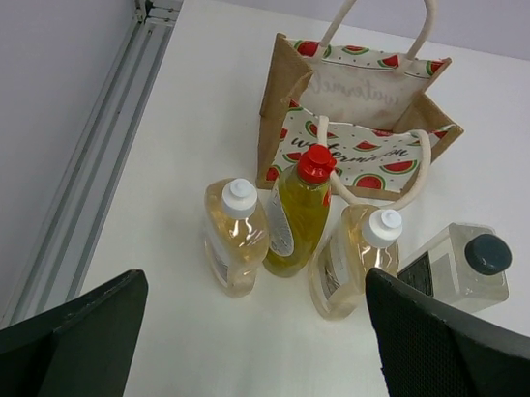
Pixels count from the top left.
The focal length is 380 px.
<question>What advance is still needed to bring the fingertips level with the pale printed label at pixel x=280, y=236 (millimetres)?</question>
<answer>174mm</answer>
<question>What advance is still needed to bring the fingertips level with the dark cap at pixel x=487, y=252 (millimetres)?</question>
<answer>112mm</answer>
<question>Give me the side offset to the dark cap at pixel x=487, y=252, measured from the fingertips. In millimetres, please.</question>
<answer>right by 201mm</answer>
<question>Relative to where the hand is now, is the pale printed label at pixel x=280, y=236 left or right?</question>
<answer>right</answer>
